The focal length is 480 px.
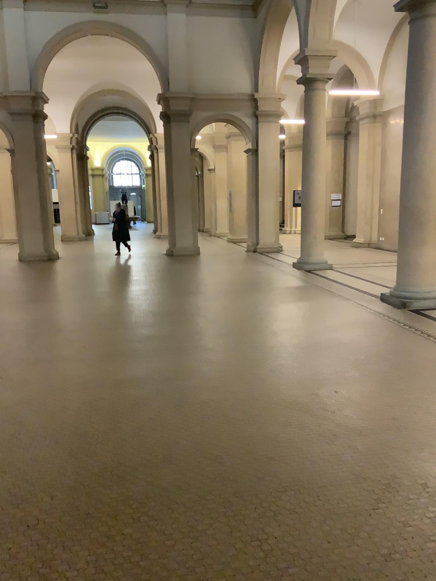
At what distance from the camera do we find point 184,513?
2.45 m

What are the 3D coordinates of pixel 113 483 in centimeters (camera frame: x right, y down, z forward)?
(-58, 112, 272)

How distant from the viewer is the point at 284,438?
3.20 meters

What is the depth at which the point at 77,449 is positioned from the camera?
3109mm

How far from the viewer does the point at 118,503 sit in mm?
2535

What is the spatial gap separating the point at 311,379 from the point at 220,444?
1368 mm

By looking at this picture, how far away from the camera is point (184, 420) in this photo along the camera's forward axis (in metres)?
3.49

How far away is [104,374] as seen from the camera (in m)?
4.41

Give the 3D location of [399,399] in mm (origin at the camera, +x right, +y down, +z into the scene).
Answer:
(1425, 900, 3773)

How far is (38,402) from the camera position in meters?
3.86

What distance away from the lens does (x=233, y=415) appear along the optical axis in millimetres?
3547

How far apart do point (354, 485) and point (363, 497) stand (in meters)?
0.10

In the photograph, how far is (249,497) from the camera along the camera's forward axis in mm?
2572

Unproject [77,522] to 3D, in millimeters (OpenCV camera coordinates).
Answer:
(-694, 1180, 2398)

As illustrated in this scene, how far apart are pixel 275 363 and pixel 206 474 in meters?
1.96

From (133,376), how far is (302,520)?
7.59ft
